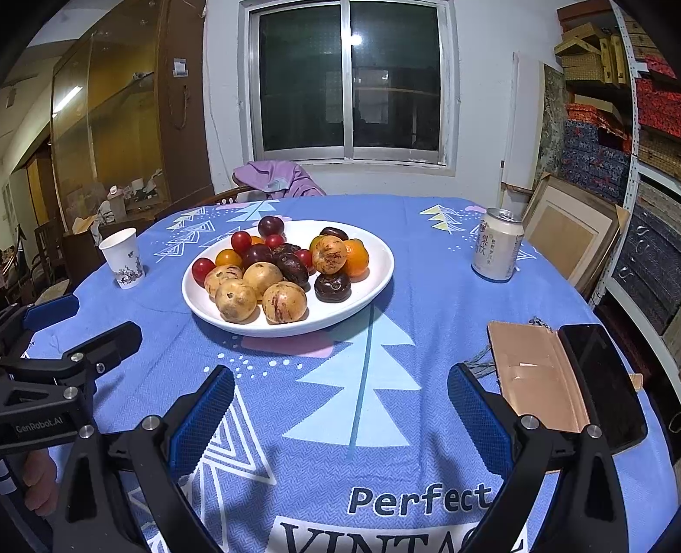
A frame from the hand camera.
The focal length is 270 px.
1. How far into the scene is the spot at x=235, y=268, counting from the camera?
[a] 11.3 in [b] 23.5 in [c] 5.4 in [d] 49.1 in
a
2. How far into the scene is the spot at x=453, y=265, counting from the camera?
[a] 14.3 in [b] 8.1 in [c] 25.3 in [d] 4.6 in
a
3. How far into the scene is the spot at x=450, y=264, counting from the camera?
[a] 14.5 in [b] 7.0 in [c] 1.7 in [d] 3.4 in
a
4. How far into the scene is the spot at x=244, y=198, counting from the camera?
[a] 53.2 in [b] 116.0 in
a
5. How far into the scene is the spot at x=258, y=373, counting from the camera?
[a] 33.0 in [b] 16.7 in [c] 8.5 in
c
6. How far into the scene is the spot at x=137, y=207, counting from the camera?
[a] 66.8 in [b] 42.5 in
b
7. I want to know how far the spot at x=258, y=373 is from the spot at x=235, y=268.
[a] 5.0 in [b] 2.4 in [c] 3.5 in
a
